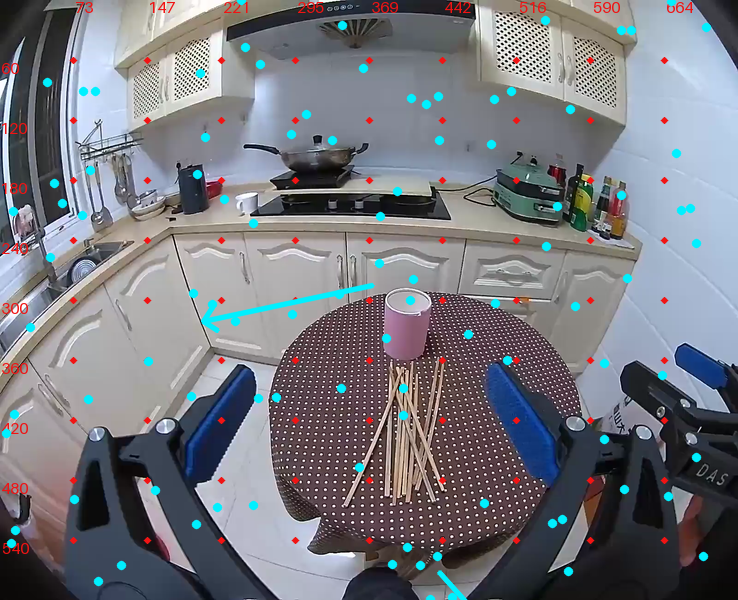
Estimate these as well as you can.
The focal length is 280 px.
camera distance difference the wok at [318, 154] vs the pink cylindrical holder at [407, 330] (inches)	20.1
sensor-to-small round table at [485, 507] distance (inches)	10.0
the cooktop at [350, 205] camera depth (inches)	39.5
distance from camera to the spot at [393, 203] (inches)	42.0
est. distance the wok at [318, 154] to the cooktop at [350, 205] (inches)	9.3
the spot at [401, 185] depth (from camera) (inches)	40.8
